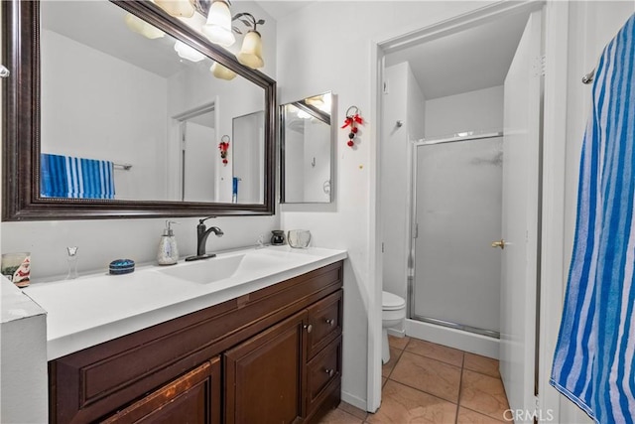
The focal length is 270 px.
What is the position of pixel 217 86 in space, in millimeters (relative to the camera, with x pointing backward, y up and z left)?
(-1451, 671, 536)

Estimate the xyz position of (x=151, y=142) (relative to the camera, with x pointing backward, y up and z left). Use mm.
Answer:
(-1176, 302, 723)

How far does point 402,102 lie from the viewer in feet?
7.82

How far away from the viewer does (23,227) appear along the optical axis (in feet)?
2.81

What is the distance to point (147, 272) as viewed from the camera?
1030 mm

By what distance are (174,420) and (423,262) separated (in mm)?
2272

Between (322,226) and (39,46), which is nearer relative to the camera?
(39,46)

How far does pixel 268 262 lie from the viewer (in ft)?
4.46

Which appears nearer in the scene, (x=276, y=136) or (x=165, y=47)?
(x=165, y=47)

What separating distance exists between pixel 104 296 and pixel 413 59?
263cm

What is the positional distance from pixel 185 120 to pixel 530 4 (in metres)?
1.59

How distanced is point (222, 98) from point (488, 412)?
2.27 metres

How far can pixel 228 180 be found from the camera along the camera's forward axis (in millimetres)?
1530

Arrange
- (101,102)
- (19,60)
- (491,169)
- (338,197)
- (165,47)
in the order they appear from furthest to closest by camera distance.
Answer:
(491,169) → (338,197) → (165,47) → (101,102) → (19,60)

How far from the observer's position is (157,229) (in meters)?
1.21

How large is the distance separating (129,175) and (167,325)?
711mm

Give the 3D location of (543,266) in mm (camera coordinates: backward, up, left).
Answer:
(-1091, -220, -911)

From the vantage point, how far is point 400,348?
2227 mm

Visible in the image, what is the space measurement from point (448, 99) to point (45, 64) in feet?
10.9

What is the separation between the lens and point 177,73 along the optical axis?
126 cm

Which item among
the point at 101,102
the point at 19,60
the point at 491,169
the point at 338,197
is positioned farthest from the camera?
the point at 491,169

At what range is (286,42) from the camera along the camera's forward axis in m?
1.81
